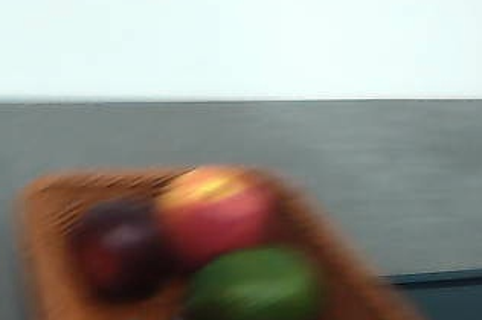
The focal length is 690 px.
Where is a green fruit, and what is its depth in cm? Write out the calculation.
Location: (260, 293)
Opposite edges: (189, 294), (321, 294)
Size in pixels = 321 − 189 = 132 px
Real size ≈ 7.6 cm
Depth = focal length × real size ÷ size in pixels = 690 × 7.6 ÷ 132 = 39.7 cm
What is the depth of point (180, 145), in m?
0.69
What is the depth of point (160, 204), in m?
0.46
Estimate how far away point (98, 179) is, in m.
0.48
